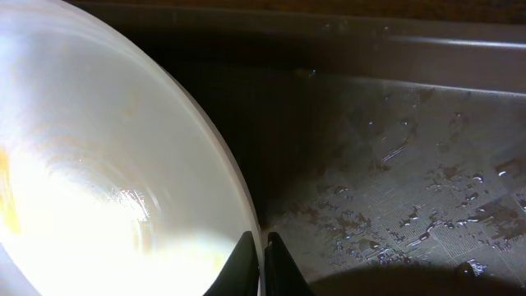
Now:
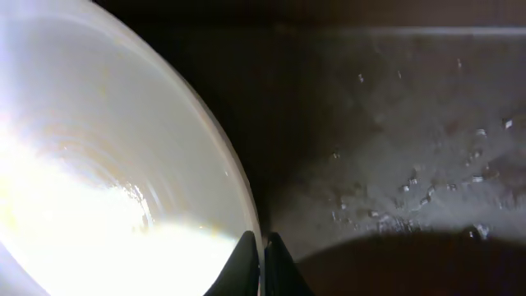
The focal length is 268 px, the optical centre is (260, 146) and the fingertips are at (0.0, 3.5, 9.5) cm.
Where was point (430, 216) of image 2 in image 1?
[428, 251]
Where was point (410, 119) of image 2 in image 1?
[413, 161]
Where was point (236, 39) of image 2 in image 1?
[257, 78]
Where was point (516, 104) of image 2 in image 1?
[509, 155]
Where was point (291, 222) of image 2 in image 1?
[296, 248]
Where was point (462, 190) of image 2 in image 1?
[458, 229]
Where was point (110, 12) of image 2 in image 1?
[136, 45]
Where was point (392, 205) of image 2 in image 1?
[393, 238]
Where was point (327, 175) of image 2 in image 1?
[334, 206]
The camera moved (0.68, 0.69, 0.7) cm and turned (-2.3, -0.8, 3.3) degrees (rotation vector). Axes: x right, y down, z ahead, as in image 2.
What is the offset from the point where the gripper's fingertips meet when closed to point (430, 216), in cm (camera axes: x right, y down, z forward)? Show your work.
In image 1: (428, 251)
Lens distortion: small
With the camera's turn undone = (428, 251) rotated by (2.3, 0.8, -3.3) degrees = (436, 230)
Shift in y = 230 − 216 = 14 px
Pixels from centre = 230 − 146 = 84 px
Depth = (focal length × move down − pixels from centre × move ahead) / shift = (268 × 0.69 − 84 × 0.7) / 14 = (184.92 − 58.8) / 14 = 126.12 / 14 = 9.0 cm
Right of the camera = (x − centre x) × depth / focal length = (430 − 260) × 9.0 / 268 = 5.7 cm
Down from the camera = (y − centre y) × depth / focal length = (216 − 146) × 9.0 / 268 = 2.4 cm
From the fingertips = (right, down, depth) − fingertips = (5.7, 2.4, 9.0) − (0.0, 3.5, 9.5) = (5.7, -1.1, -0.5) cm
Between the fingers? no
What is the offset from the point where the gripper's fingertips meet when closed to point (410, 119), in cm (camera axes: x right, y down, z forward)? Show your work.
In image 1: (413, 161)
Lens distortion: small
With the camera's turn undone = (413, 161) rotated by (2.3, 0.8, -3.3) degrees = (418, 141)
Shift in y = 141 − 119 = 22 px
Pixels from centre = 141 − 146 = -5 px
Depth = (focal length × move down − pixels from centre × move ahead) / shift = (268 × 0.69 − (-5) × 0.7) / 22 = (184.92 − (-3.5)) / 22 = 188.42 / 22 = 8.6 cm
Right of the camera = (x − centre x) × depth / focal length = (410 − 260) × 8.6 / 268 = 4.8 cm
Down from the camera = (y − centre y) × depth / focal length = (119 − 146) × 8.6 / 268 = -0.9 cm
From the fingertips = (right, down, depth) − fingertips = (4.8, -0.9, 8.6) − (0.0, 3.5, 9.5) = (4.8, -4.4, -0.9) cm
Between the fingers? no
